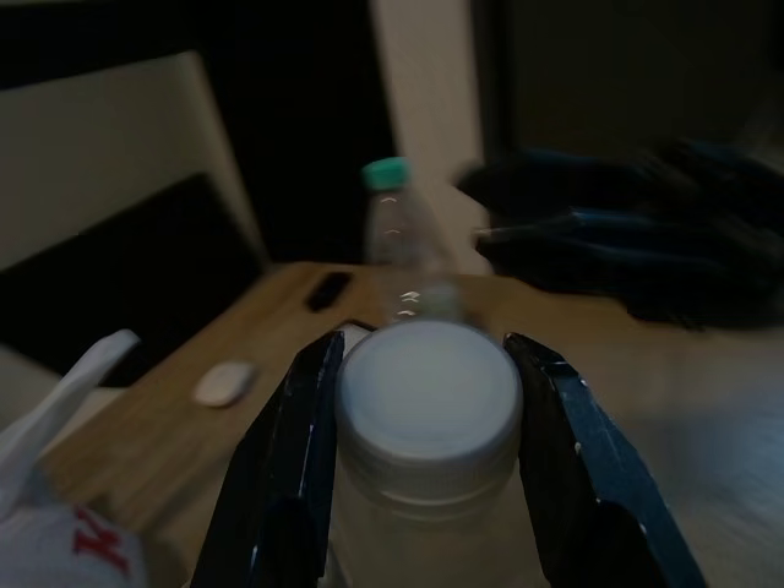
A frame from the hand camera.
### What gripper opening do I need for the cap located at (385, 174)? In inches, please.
0.9 in

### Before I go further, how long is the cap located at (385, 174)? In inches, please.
1.3 in

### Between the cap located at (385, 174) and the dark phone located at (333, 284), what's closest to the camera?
the cap

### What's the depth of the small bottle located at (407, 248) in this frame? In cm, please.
38.2 cm

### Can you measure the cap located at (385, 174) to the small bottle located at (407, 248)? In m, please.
0.057 m

